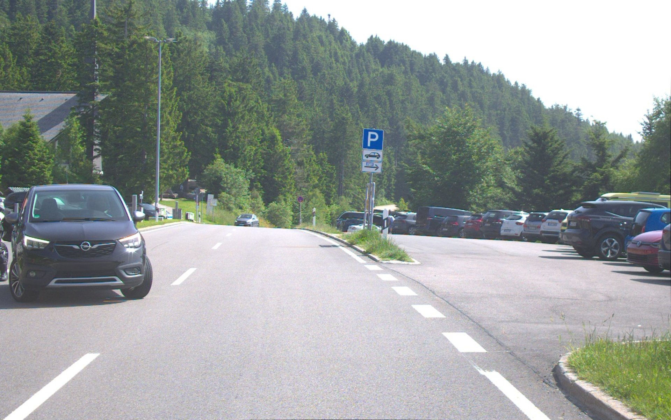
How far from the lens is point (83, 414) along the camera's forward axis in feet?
26.7

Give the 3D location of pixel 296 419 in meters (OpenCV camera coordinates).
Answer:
(-0.25, 1.41, 7.98)

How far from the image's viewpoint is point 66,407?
8337 millimetres

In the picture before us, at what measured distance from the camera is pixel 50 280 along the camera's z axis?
15584 mm

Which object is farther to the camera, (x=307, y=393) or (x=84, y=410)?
(x=307, y=393)

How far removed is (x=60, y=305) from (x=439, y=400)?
832cm

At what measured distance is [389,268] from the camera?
23182 mm

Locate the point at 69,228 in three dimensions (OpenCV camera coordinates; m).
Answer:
(-3.50, 0.30, 15.90)

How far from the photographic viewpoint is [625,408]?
306 inches

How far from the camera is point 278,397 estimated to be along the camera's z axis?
8.83 metres

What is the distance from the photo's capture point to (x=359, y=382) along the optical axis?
9.60 meters

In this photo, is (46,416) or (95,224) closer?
(46,416)

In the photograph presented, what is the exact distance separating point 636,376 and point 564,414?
592 mm

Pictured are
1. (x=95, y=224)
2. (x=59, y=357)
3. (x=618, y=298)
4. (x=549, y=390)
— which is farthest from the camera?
(x=618, y=298)

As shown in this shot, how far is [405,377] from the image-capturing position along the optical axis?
382 inches

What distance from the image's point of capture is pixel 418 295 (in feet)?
56.4

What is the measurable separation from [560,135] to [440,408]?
234ft

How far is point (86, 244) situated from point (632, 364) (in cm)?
903

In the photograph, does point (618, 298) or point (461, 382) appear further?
point (618, 298)

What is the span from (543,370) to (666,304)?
7933 mm

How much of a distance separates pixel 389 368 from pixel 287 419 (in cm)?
241

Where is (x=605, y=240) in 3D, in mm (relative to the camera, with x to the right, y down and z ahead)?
(7176, 908, 31619)

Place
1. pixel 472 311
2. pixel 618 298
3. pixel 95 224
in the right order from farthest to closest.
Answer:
pixel 618 298
pixel 95 224
pixel 472 311
